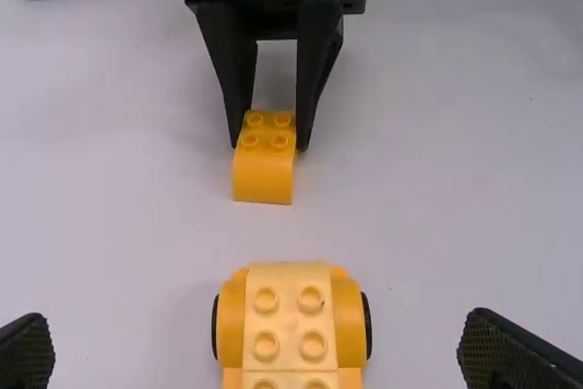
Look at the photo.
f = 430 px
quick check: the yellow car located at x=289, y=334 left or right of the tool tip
right
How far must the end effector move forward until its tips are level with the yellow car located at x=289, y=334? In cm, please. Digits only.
3.7
